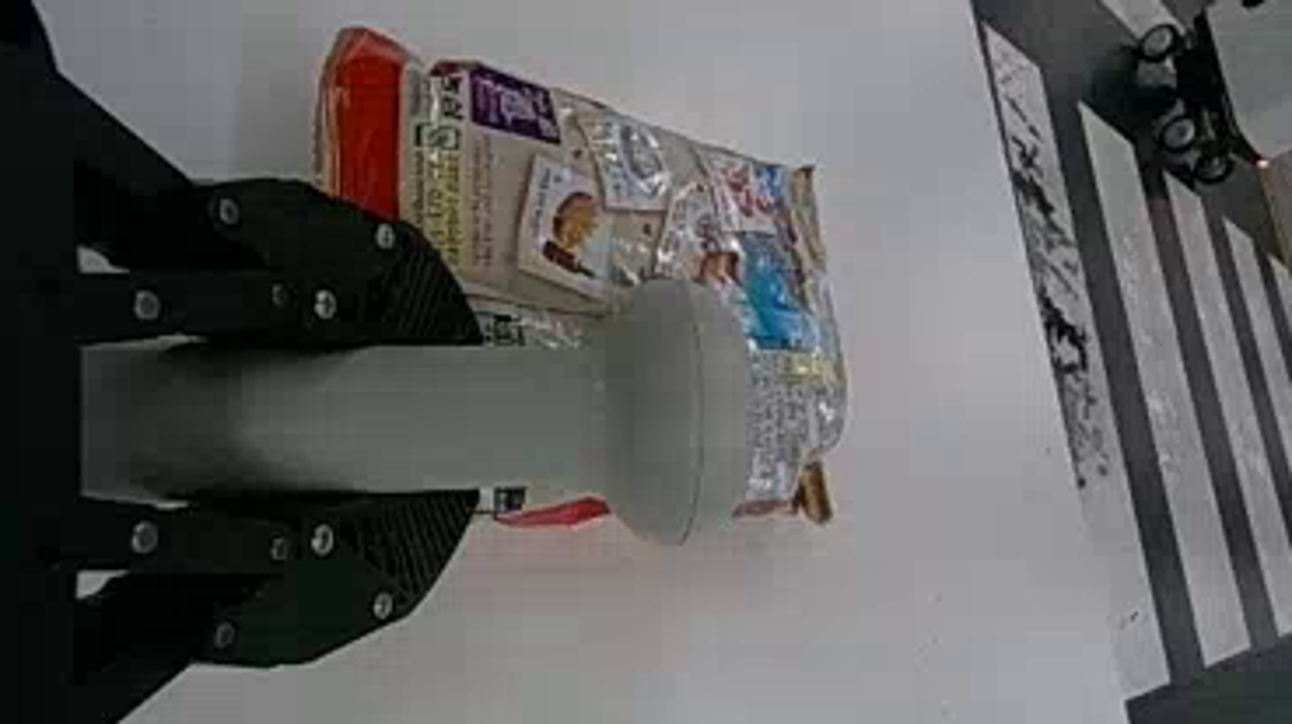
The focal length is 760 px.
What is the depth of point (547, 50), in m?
0.323
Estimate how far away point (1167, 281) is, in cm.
336.2
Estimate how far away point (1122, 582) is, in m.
2.341
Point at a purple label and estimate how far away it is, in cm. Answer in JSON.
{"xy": [509, 103], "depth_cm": 24.7}
